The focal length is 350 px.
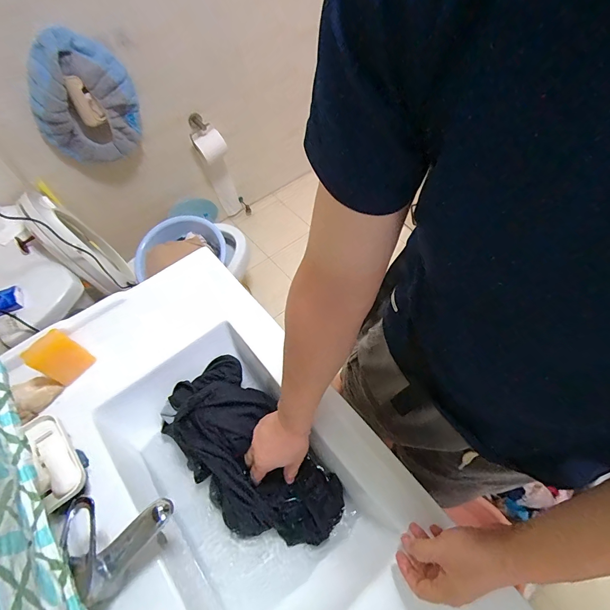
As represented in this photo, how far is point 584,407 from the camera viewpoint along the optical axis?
1.016ft

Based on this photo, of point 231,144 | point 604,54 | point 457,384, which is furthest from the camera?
point 231,144

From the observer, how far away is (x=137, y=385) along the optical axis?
24.87 inches

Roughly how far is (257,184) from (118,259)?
953 millimetres

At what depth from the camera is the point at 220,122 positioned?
151.5cm

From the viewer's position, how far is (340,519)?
0.593 metres

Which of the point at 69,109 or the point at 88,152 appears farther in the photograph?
the point at 88,152

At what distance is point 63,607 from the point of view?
22.9cm

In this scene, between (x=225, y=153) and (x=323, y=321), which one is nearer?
(x=323, y=321)

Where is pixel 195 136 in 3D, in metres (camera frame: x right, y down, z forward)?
(-0.459, -0.703, 1.471)

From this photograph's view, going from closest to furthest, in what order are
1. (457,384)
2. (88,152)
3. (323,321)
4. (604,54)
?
1. (604,54)
2. (323,321)
3. (457,384)
4. (88,152)

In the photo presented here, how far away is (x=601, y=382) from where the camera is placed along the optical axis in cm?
30.2

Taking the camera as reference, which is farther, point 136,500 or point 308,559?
point 136,500

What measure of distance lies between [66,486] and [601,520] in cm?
63.0

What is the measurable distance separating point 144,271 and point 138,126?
514mm

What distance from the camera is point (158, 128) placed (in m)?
1.325

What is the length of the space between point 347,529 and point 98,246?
3.620 feet

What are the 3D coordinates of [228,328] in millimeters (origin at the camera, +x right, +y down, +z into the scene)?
(-150, 46, 691)

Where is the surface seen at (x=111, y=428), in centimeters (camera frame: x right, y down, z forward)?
(-34.2, 21.9, 62.2)

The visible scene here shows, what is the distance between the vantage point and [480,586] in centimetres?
37.0

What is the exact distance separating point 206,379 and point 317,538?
0.331 m

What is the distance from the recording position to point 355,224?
0.327 m

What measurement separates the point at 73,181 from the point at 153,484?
3.746 ft
